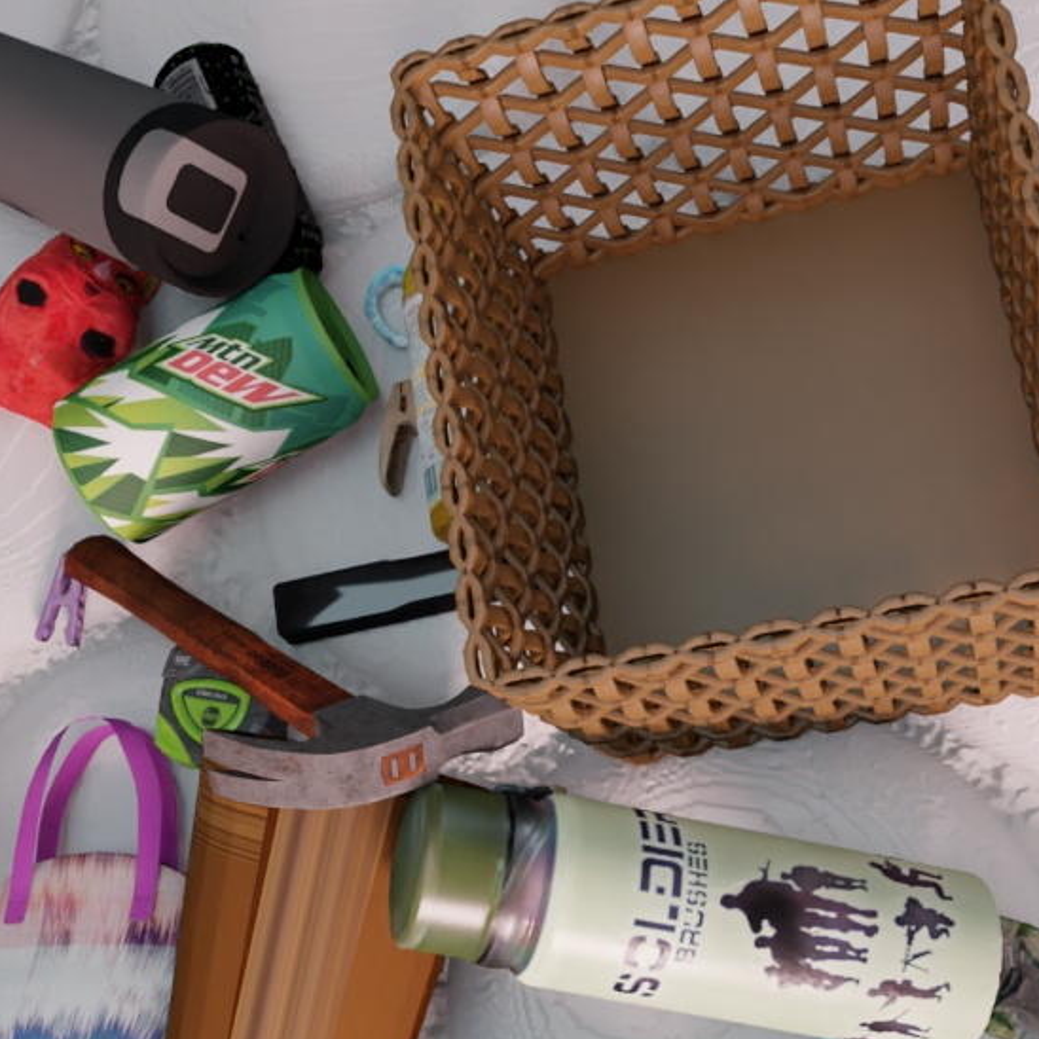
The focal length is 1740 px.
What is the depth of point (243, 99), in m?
0.866
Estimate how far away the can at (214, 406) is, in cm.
85.1
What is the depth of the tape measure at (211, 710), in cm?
84.2
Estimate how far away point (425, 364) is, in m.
0.792
